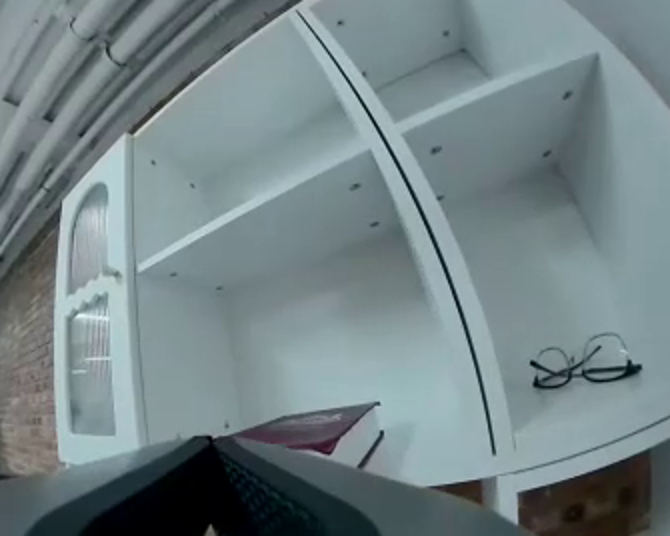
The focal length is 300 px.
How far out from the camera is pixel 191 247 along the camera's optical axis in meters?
0.390

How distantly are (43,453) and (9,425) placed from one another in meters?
0.653

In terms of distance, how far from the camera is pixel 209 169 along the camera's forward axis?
0.669 meters

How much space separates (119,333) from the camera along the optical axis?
14.32 inches

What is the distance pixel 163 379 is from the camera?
0.386 metres

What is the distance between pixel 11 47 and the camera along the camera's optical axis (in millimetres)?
683

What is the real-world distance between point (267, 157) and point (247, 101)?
5.73 inches

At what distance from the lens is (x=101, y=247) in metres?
0.441

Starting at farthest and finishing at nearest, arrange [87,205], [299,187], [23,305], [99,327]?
1. [23,305]
2. [87,205]
3. [99,327]
4. [299,187]

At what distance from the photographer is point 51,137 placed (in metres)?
0.861

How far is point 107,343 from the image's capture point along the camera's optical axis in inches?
14.90

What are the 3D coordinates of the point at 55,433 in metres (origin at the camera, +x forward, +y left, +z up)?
(0.813, 1.163, -0.737)

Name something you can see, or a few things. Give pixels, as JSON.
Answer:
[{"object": "maroon book", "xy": [313, 431]}]

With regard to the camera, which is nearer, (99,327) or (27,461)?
(99,327)

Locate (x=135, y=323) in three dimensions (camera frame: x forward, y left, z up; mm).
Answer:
(372, 290, -81)

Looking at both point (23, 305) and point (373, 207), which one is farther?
point (23, 305)

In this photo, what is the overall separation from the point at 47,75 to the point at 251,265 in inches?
43.50

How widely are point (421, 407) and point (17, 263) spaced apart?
2.536 meters
